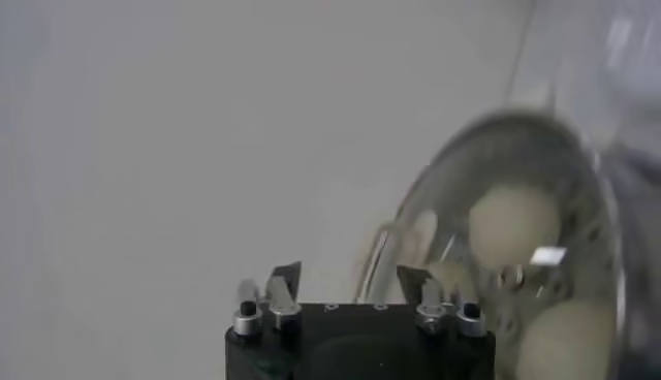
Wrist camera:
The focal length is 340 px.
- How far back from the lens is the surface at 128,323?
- 498 millimetres
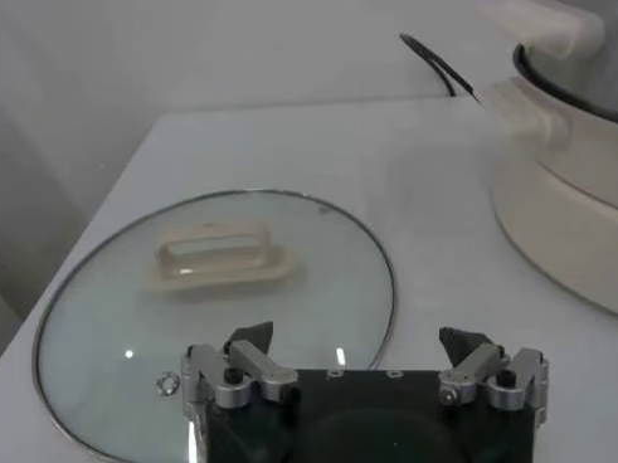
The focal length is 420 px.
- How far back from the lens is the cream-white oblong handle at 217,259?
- 325 millimetres
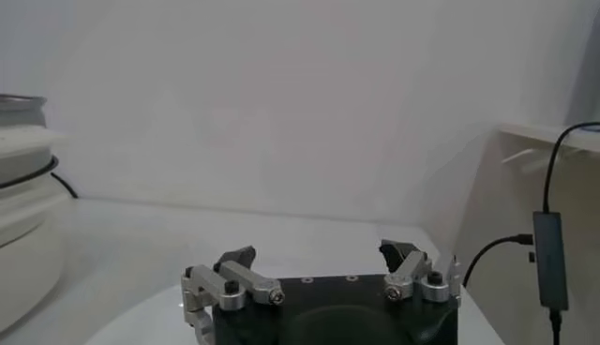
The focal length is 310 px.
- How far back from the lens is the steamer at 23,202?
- 282 millimetres
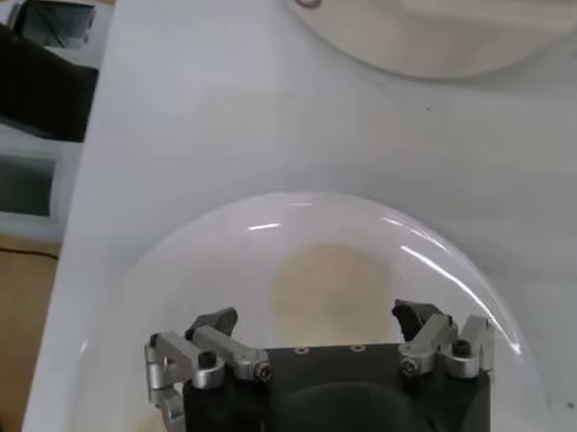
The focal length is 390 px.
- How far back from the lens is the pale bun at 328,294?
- 280 millimetres
